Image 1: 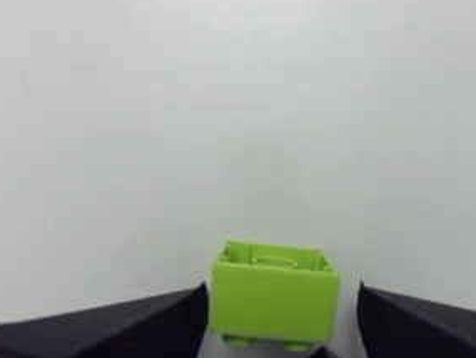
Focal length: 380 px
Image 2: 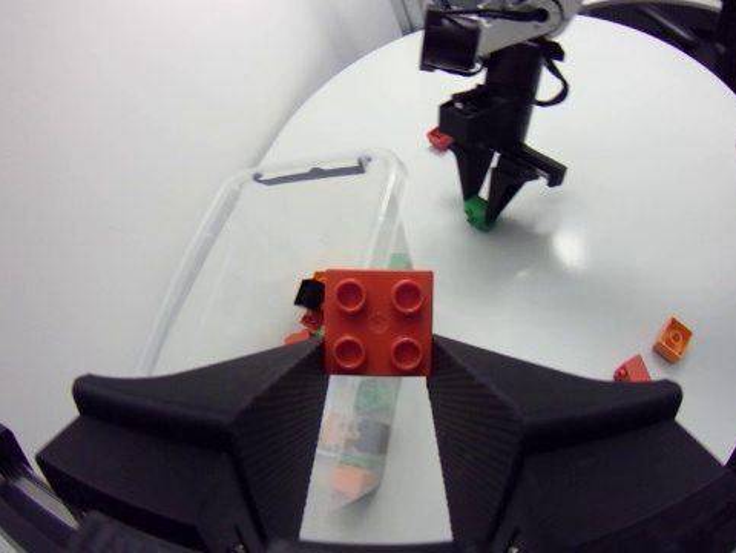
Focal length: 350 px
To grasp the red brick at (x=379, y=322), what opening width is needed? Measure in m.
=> 0.031
